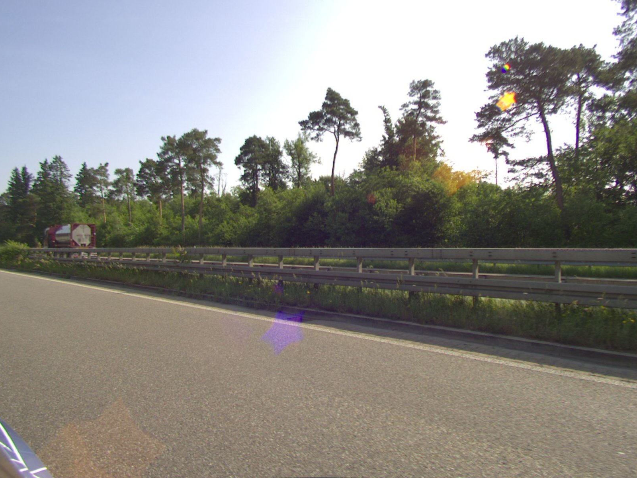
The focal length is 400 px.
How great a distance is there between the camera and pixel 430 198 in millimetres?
35946

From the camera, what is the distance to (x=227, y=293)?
33.9 ft

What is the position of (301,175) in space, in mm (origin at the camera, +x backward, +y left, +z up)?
(-72815, 3045, 11374)

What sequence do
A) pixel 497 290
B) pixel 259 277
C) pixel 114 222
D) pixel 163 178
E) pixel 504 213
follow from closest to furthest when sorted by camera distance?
pixel 497 290 → pixel 259 277 → pixel 504 213 → pixel 163 178 → pixel 114 222

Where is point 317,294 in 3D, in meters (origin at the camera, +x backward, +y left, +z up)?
(-8.86, 0.02, -1.19)

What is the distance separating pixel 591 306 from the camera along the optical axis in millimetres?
5571

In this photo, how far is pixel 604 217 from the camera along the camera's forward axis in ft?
95.5

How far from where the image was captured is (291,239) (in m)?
44.1

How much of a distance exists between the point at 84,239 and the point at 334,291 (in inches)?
1682

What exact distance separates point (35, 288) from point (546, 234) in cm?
3036

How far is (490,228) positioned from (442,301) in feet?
89.8

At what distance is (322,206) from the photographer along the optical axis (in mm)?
44853

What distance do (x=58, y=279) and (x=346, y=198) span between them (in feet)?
90.9

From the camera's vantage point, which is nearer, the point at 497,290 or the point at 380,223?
the point at 497,290

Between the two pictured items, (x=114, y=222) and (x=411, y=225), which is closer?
(x=411, y=225)

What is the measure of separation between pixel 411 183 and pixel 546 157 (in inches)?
554

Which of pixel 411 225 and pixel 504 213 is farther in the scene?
pixel 411 225

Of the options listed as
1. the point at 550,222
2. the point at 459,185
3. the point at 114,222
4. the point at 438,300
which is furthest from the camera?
the point at 114,222

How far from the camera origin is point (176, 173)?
6142 cm

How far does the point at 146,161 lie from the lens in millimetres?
79032

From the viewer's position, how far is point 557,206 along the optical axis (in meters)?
35.2

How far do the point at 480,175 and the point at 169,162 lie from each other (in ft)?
155

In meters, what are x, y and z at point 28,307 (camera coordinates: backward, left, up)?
(-9.76, 7.09, -1.63)
